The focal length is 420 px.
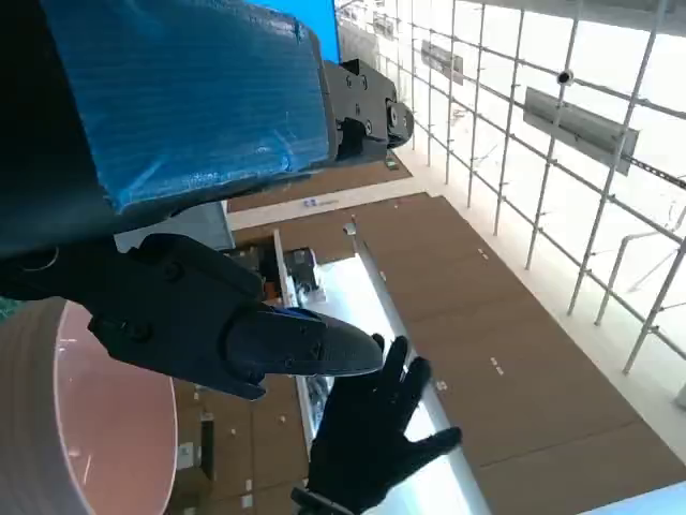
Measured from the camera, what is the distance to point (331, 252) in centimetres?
350.6

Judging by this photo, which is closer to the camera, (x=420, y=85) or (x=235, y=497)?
(x=235, y=497)

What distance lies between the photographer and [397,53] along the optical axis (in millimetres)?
5353

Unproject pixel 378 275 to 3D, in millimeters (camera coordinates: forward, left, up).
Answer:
(3232, -286, -115)

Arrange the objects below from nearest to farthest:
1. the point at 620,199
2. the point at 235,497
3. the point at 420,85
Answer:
the point at 235,497 < the point at 620,199 < the point at 420,85

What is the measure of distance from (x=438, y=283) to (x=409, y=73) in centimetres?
321.6

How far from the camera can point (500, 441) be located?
7.026 ft

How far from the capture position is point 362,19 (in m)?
5.49

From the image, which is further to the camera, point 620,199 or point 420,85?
point 420,85

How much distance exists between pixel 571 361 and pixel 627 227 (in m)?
1.09

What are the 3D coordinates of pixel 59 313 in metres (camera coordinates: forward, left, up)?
(0.260, 0.176, -0.034)

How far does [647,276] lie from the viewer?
2751mm

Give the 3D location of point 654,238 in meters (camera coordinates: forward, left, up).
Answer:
(2.705, -2.033, 0.139)

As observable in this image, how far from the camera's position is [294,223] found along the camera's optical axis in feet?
12.69

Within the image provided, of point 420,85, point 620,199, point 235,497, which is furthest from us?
point 420,85

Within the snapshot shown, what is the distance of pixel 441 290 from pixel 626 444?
4.535ft

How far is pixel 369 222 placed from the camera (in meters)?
3.78

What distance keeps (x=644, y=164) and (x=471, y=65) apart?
2090 millimetres

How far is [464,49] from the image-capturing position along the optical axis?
421.3cm

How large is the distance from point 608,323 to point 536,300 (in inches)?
20.32

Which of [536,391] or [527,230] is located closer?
[536,391]

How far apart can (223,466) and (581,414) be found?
6.204 ft

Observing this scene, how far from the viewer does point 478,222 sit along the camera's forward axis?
13.144 ft
